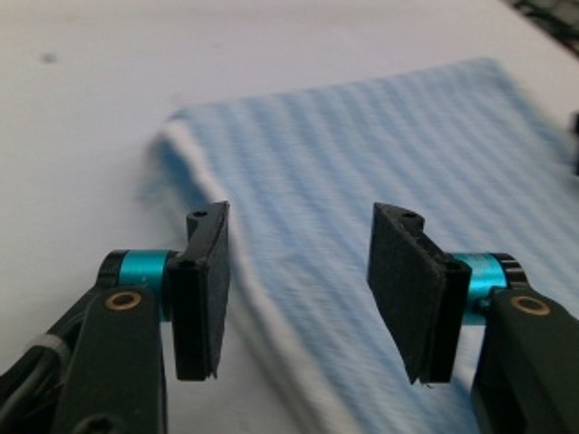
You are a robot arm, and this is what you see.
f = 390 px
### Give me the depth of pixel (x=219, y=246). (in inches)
Approximately 3.3 in.

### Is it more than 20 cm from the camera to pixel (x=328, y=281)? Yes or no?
No

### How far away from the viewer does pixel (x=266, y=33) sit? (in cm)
It's about 23.3 cm away.

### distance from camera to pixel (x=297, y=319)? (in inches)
Roughly 5.1 in from the viewpoint.

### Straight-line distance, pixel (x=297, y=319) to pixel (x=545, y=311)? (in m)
I get 0.076 m.

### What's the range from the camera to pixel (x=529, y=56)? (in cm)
Maybe 40.7 cm.

